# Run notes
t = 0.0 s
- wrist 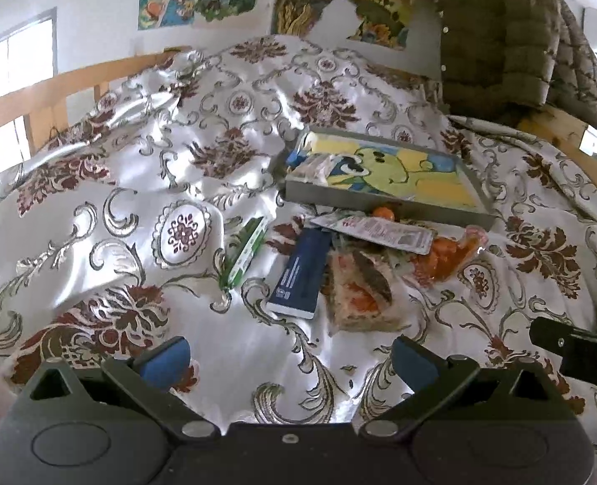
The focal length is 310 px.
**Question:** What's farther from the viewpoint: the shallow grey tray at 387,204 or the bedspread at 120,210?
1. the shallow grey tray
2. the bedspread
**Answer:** 1.

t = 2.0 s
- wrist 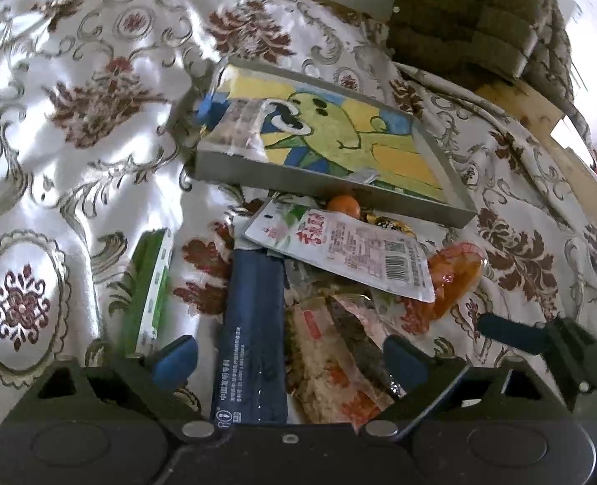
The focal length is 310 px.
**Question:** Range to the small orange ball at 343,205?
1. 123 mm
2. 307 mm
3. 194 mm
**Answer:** 2.

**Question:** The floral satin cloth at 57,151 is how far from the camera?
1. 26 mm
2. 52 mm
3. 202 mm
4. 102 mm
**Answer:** 3.

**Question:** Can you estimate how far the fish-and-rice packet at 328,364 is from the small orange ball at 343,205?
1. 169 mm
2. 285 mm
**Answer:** 1.

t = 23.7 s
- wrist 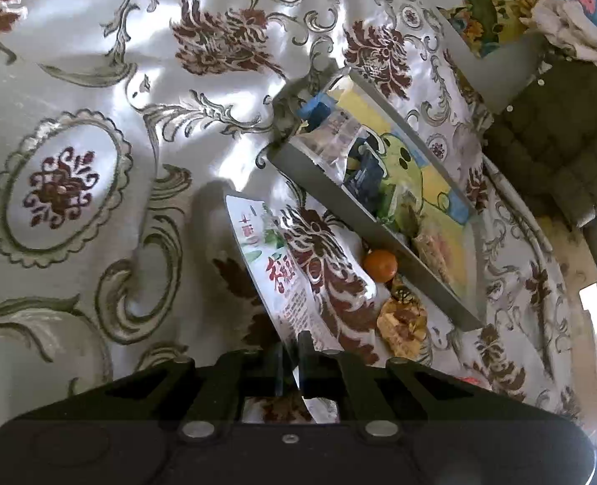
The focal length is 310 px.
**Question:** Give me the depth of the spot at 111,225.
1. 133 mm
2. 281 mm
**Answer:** 1.

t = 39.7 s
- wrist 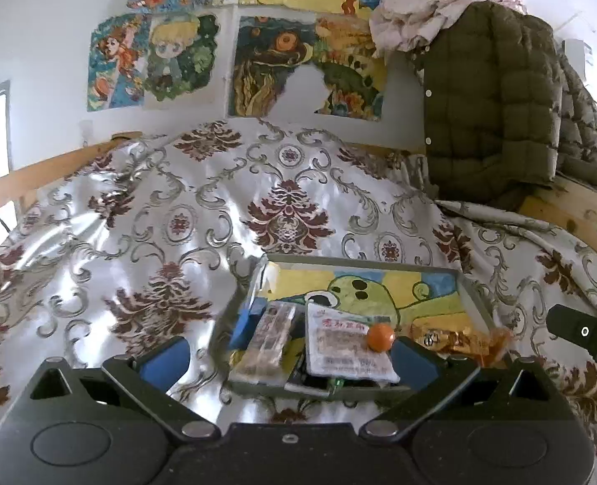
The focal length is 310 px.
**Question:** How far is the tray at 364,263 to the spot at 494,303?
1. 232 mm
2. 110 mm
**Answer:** 1.

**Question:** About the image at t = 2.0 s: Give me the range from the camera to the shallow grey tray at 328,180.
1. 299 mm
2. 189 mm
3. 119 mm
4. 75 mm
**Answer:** 1.

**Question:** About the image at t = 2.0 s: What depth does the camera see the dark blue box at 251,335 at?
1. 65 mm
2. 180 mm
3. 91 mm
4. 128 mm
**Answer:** 2.

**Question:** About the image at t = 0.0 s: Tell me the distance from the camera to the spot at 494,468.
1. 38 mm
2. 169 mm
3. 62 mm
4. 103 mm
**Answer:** 1.

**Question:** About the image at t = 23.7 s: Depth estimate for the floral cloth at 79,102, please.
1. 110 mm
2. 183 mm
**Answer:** 1.

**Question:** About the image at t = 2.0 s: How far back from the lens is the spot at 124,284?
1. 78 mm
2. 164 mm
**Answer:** 2.

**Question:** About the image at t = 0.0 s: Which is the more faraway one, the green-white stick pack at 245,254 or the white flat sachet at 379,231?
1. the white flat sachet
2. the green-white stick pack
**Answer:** 1.

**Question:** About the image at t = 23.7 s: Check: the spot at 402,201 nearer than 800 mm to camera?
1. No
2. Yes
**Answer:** 2.

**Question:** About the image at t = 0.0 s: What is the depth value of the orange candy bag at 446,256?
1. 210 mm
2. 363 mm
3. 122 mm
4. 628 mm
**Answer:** 2.

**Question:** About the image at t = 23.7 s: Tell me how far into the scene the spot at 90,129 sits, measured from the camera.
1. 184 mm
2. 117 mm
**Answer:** 2.

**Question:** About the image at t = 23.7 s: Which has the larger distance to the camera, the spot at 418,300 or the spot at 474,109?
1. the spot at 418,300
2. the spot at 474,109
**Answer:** 2.

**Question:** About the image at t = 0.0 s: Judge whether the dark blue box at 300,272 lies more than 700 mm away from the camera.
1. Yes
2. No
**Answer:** 2.

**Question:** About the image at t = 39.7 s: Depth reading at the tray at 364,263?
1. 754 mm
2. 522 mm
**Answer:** 2.

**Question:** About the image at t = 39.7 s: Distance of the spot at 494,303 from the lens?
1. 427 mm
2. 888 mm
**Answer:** 1.

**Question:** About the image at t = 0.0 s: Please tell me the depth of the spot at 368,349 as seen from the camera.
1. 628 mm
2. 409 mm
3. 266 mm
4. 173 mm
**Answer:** 3.

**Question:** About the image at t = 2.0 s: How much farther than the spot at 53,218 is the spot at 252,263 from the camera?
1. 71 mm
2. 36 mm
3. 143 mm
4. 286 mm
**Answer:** 1.

